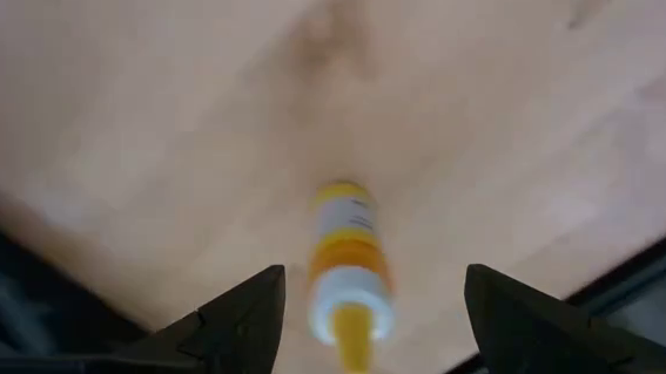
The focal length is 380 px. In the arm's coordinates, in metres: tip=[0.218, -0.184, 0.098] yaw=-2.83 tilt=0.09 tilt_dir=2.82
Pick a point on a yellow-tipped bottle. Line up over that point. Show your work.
Yellow-tipped bottle: at (347, 264)
Spot straight below the gripper: (333, 171)
Error right in the picture: about -0.001 m
Error up in the picture: about -0.011 m
Picture right, in the arm's axes = (cos(yaw), sin(yaw)) = (cos(-2.83), sin(-2.83)) = (-0.952, -0.307)
Picture up, in the arm's axes = (-sin(yaw), cos(yaw)) = (0.307, -0.952)
Move = error right * picture right + error up * picture up = -0.001 * (-0.952, -0.307) + (-0.011) * (0.307, -0.952) = (-0.002, 0.011) m
Goal = tip + move = (0.218, -0.184) + (-0.002, 0.011) = (0.216, -0.173) m
Length of the move = sqrt((-0.002)^2 + 0.011^2) = 0.011 m
Already lined up (within 0.02 m)? 0.011 < 0.02, so yes
